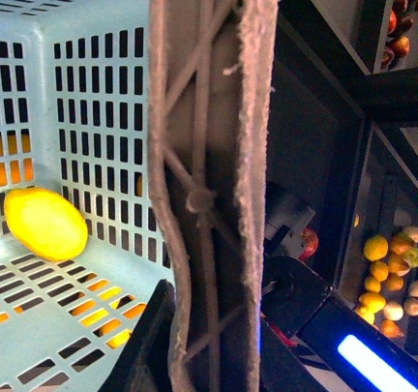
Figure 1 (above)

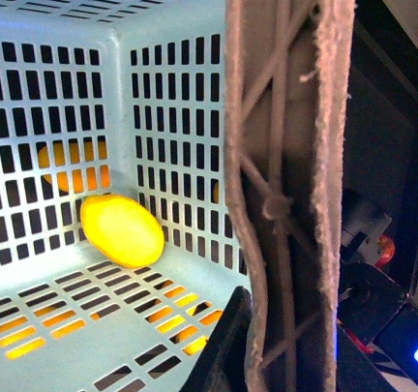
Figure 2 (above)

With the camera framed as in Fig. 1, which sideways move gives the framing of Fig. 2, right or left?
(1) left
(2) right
1
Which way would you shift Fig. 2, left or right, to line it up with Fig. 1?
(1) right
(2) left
2
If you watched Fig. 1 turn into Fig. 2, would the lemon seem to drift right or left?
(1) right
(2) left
1
